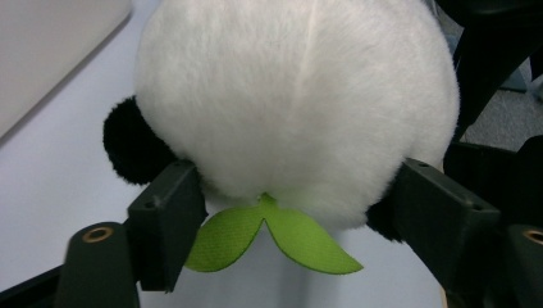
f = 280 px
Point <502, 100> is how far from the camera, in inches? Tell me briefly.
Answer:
Point <502, 100> has a depth from the camera of 44.2 in.
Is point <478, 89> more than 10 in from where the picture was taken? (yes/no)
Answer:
yes
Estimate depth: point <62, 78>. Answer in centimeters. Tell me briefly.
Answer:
Point <62, 78> has a depth from the camera of 24.9 cm.
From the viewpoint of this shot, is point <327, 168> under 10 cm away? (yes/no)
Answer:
yes
